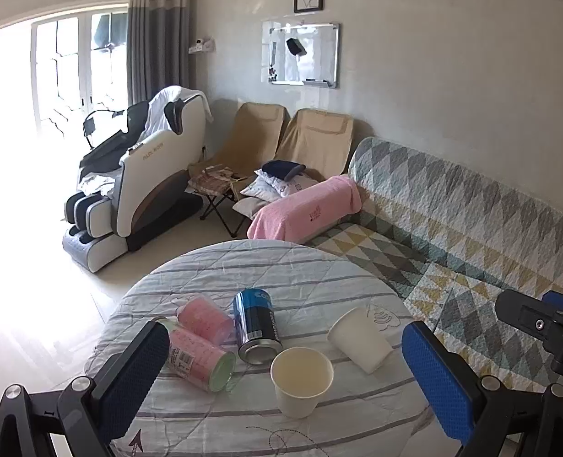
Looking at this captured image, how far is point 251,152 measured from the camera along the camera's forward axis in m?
2.118

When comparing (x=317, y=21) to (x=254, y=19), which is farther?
(x=254, y=19)

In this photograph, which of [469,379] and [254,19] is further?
[254,19]

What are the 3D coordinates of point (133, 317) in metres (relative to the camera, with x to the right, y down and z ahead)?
(-0.272, 0.160, 0.449)

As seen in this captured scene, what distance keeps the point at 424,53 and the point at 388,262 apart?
44.10 inches

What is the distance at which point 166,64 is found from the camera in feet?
7.472

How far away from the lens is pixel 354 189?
1.435 m

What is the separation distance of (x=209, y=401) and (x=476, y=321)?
1.007 m

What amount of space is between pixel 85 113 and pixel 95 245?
149.7cm

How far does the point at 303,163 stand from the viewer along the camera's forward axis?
5.949ft

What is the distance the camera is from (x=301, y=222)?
119.8 cm

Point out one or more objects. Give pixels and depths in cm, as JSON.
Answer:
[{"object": "blue can", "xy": [256, 325], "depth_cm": 38.7}, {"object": "massage chair", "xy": [143, 188], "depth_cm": 168.4}, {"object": "white paper cup", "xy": [301, 380], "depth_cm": 30.9}, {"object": "patterned sofa", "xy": [473, 234], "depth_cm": 109.2}]

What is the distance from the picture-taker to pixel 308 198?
1.256 m

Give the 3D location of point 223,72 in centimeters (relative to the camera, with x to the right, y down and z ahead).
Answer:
(-52.3, -140.8, 222.6)

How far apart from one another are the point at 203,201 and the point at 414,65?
6.283ft

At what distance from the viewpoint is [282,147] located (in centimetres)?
188.1

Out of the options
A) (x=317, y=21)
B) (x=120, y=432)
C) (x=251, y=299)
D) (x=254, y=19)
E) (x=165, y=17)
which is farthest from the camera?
(x=165, y=17)

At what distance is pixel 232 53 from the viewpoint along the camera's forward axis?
206.9 cm
